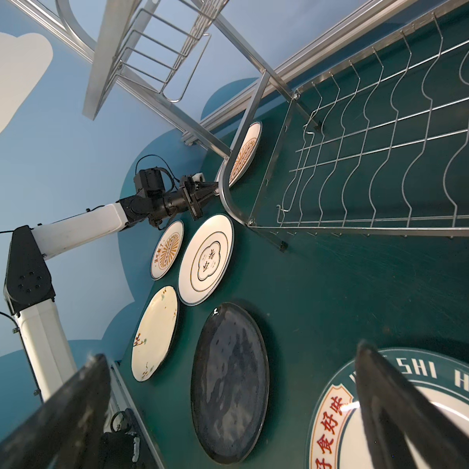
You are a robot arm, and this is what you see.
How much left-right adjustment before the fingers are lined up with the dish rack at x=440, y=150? About 23.8 centimetres to the right.
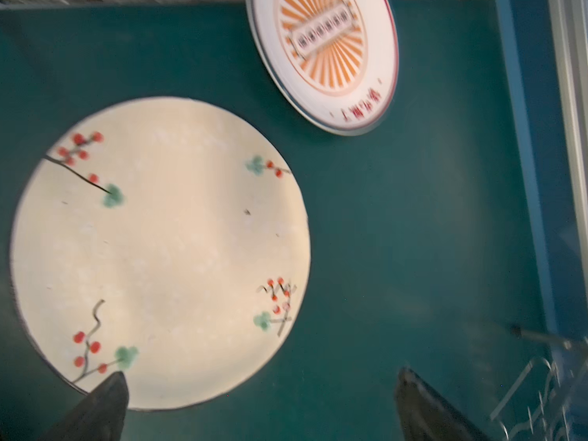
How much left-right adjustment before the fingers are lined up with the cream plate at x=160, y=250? About 7.3 centimetres to the left.
